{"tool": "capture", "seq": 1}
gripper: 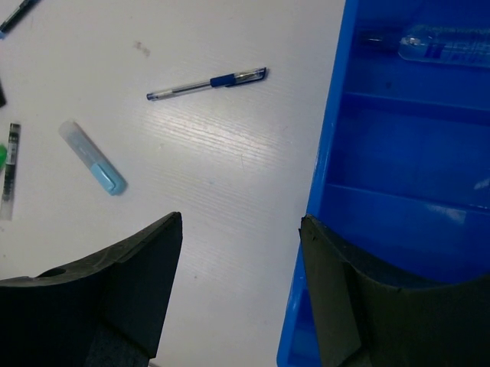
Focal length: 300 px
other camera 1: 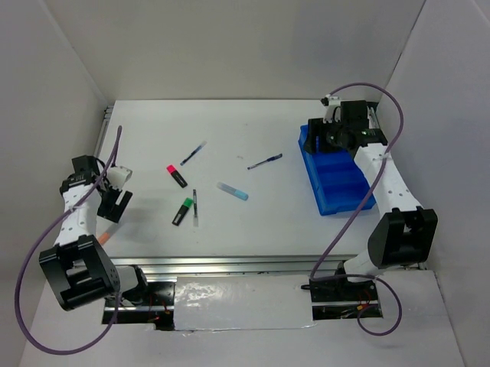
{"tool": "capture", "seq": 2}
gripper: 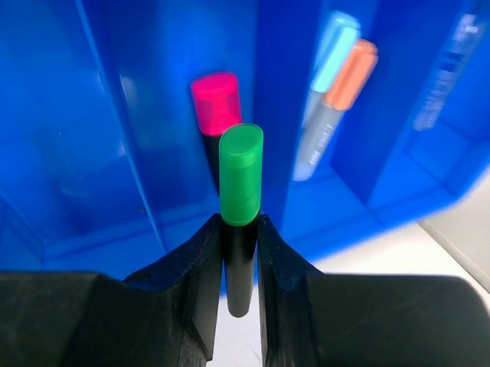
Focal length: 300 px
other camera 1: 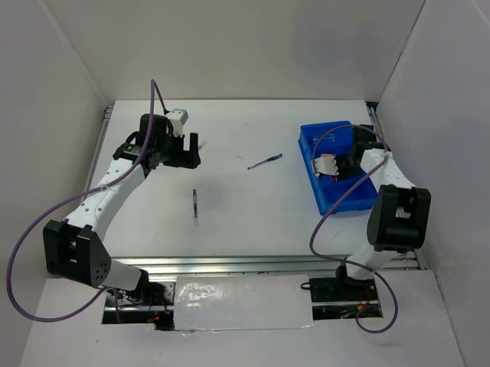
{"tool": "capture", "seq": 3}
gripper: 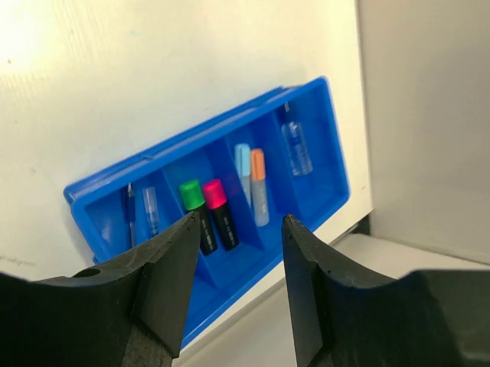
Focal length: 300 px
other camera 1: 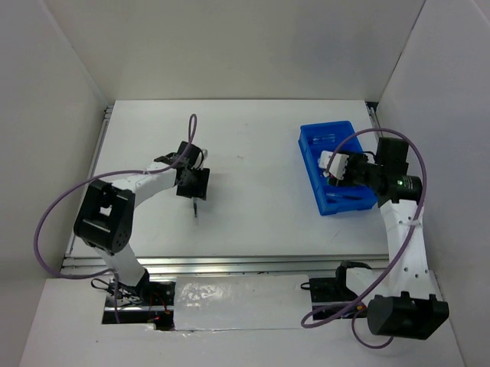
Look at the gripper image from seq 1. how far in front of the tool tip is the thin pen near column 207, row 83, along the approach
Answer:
23.0 centimeters
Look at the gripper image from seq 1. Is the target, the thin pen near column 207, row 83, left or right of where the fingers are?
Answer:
left
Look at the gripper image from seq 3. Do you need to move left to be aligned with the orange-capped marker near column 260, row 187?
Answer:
no
